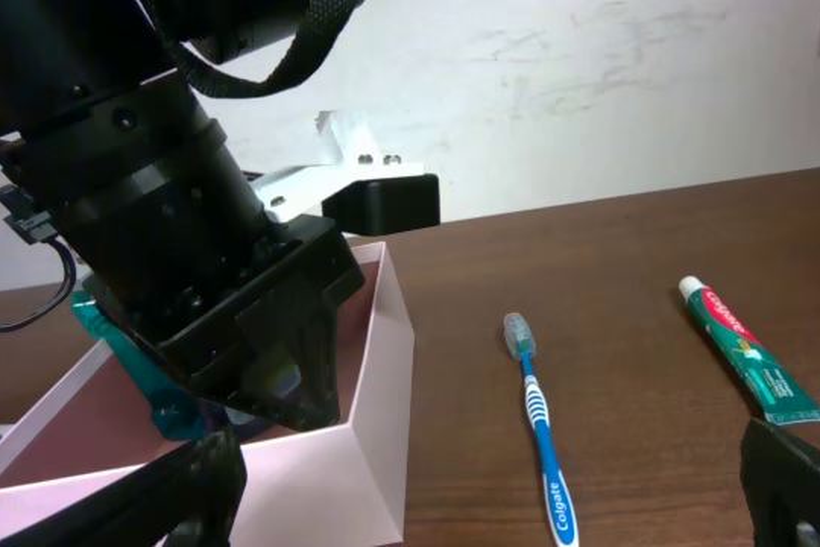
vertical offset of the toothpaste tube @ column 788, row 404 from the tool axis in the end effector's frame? down: 11.6 centimeters
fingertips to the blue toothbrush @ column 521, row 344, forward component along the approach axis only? 23.9 centimeters
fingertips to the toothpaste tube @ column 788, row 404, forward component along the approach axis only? 15.4 centimeters
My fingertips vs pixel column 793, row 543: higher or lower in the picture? higher
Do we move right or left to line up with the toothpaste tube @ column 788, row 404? right
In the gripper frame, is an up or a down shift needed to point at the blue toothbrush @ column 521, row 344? down
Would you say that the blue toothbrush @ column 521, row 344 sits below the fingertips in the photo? no
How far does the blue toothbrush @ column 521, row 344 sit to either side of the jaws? right: 3.0 centimeters
